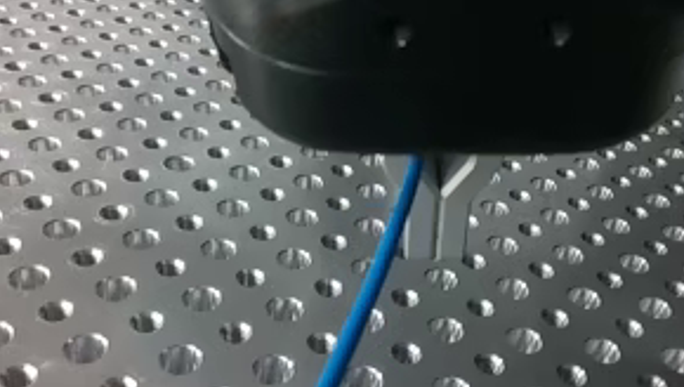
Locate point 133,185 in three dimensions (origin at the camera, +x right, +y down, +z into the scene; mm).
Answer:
(-60, -2, 212)

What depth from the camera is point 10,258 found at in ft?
0.586

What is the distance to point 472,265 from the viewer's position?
0.205 meters

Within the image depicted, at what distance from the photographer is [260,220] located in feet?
0.673

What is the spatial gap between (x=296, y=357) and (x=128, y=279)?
47 millimetres

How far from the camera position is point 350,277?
0.188 meters

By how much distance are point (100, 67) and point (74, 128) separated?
0.169 ft

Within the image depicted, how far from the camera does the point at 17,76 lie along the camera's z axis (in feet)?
0.852

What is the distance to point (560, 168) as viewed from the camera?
0.256 meters

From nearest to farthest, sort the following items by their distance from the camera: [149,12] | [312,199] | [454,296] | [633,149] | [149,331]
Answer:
1. [149,331]
2. [454,296]
3. [312,199]
4. [633,149]
5. [149,12]

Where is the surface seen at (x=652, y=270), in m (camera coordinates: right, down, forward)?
(0.092, 0.023, 0.209)

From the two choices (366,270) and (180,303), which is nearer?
(180,303)

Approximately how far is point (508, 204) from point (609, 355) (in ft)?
0.218

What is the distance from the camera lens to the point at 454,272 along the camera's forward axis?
19.6cm

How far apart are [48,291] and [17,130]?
0.079 metres

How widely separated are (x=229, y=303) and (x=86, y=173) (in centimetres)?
7.0

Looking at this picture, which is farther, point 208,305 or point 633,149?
point 633,149

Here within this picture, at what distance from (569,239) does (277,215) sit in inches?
3.53

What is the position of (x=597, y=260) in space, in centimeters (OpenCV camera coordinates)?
(7.6, 2.0, 21.0)

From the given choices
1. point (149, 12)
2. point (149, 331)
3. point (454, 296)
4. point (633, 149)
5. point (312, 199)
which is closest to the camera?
point (149, 331)

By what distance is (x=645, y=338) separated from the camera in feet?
0.599

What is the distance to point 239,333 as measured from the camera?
16.9 centimetres

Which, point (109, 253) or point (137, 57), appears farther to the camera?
point (137, 57)
